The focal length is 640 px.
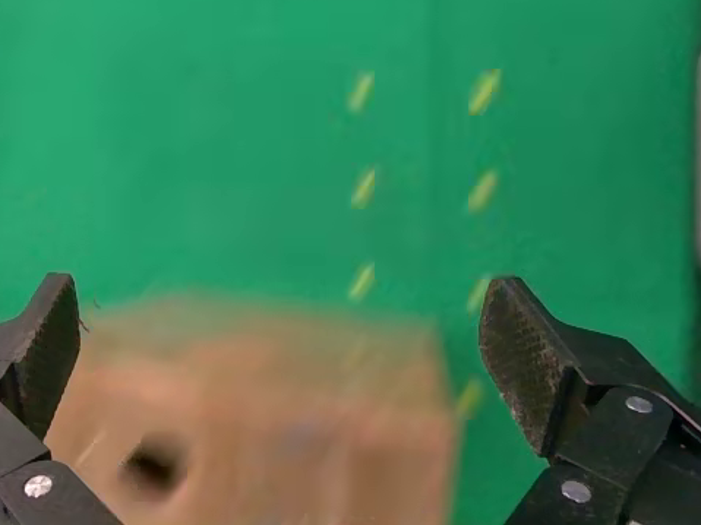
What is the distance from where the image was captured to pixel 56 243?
414mm

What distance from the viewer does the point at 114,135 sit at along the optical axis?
0.42 metres

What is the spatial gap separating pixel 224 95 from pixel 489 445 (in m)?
0.29

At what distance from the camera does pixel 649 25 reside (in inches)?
17.34

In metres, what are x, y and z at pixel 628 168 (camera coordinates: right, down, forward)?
(0.173, -0.059, 0.436)

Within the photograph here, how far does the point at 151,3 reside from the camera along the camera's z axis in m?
0.42

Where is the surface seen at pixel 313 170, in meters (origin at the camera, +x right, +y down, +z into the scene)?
(-0.026, -0.061, 0.424)

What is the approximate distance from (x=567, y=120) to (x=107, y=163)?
304 mm

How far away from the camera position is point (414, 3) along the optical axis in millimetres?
432

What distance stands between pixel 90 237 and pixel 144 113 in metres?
0.09

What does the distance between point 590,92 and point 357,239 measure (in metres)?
0.17

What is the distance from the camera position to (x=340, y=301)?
422 mm

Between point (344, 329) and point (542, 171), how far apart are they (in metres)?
0.16

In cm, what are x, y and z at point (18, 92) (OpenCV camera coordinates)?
(-23.2, -12.0, 41.6)

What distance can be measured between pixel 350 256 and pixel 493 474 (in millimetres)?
166

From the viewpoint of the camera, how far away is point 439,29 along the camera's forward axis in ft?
1.42

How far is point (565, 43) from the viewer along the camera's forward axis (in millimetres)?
437

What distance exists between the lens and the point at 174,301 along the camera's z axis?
416mm
